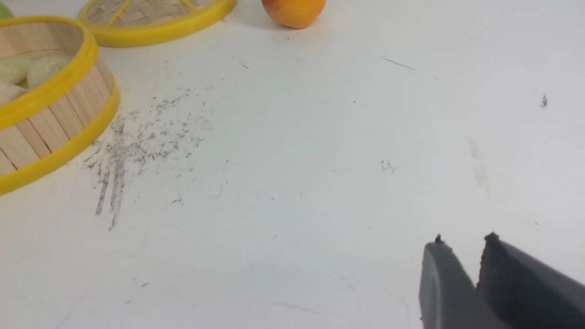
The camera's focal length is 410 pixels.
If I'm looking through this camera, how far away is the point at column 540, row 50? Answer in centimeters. 38.9
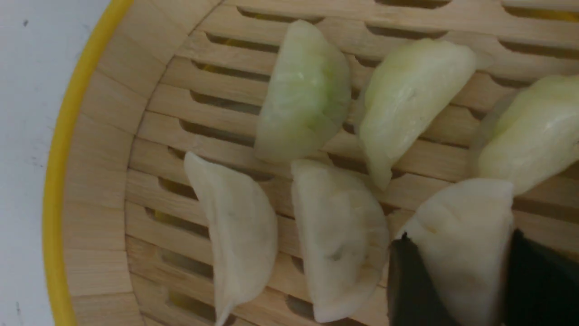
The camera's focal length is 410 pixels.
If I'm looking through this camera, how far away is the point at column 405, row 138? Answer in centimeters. 14.3
